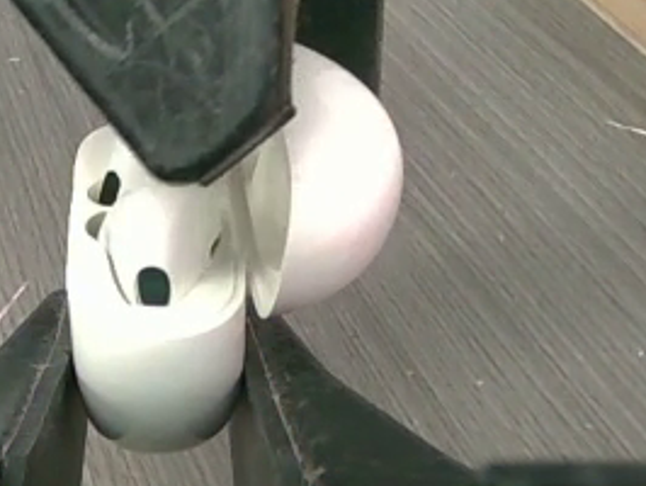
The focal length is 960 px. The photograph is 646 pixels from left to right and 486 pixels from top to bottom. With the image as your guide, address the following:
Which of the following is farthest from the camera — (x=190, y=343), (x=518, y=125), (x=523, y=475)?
(x=518, y=125)

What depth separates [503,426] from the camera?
11.71 inches

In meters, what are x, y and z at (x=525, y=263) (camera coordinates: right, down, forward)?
(0.068, 0.007, 0.344)

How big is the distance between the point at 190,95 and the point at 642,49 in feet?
1.277

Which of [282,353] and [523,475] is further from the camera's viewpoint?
[282,353]

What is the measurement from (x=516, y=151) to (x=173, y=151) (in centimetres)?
31.9

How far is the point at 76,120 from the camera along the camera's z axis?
1.282 ft

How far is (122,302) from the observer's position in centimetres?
10.2

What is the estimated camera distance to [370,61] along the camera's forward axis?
145 mm

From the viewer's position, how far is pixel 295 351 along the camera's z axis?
117 millimetres

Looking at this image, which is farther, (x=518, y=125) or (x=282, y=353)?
(x=518, y=125)

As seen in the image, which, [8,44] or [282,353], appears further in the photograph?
[8,44]

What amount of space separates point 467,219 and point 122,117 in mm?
286

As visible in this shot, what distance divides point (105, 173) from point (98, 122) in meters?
0.286

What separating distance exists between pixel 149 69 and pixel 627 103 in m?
0.359

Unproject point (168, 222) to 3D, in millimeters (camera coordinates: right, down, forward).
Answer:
(-17, -2, 107)

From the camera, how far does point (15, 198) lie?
1.172ft

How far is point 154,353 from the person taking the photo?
0.102m

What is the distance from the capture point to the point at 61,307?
13.1cm

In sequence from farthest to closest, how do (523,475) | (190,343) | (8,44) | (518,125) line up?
1. (8,44)
2. (518,125)
3. (190,343)
4. (523,475)

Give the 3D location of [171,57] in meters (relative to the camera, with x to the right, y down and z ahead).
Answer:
(-0.013, -0.016, 0.080)

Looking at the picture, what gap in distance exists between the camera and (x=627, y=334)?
32.5 cm
